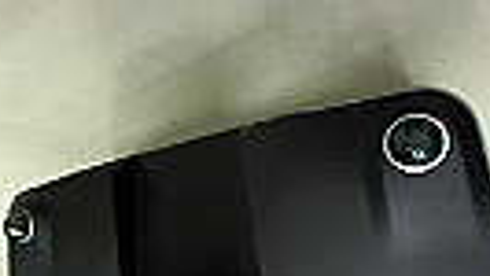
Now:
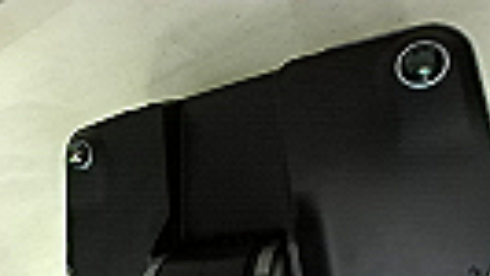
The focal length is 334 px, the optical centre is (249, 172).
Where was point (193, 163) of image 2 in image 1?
[151, 235]
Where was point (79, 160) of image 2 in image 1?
[18, 233]
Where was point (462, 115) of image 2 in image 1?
[466, 207]
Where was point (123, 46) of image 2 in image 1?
[83, 74]
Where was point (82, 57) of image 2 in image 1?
[40, 86]
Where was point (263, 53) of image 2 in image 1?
[236, 85]
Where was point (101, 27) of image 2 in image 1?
[58, 53]
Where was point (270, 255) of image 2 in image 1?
out of view
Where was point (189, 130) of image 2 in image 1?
[146, 194]
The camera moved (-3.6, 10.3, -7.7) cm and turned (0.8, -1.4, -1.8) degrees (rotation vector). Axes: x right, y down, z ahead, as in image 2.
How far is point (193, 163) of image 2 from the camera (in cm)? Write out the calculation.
Same point in image 1: (151, 235)
Lens distortion: small
Corrected for the turn = (151, 235) rotated by (-0.8, 1.4, 1.8) degrees = (158, 236)
Disparity in y = 236 - 163 = 73 px
Pixels from centre = 236 - 172 = 64 px
Depth = (focal length × move down - pixels from centre × move ahead) / disparity = (334 × 10.3 - 64 × (-7.7)) / 73 = (3440.2 - (-492.8)) / 73 = 3933 / 73 = 53.9 cm
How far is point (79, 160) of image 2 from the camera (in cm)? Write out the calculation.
Same point in image 1: (18, 233)
Lens distortion: small
Corrected for the turn = (18, 233) rotated by (-0.8, 1.4, 1.8) degrees = (27, 230)
Disparity in y = 230 - 160 = 70 px
Pixels from centre = 230 - 172 = 58 px
Depth = (focal length × move down - pixels from centre × move ahead) / disparity = (334 × 10.3 - 58 × (-7.7)) / 70 = (3440.2 - (-446.6)) / 70 = 3886.8 / 70 = 55.5 cm
